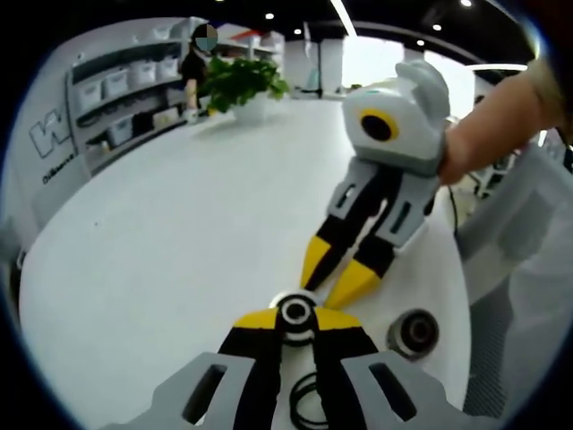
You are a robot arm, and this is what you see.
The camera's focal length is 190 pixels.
the surface at (186,227) distance from lens: 21.9 cm.
the surface at (303,56) depth estimate: 324.8 cm.
camera depth of the surface at (175,332): 11.8 cm.
the surface at (409,155) vs the surface at (286,104) closest: The surface at (409,155).
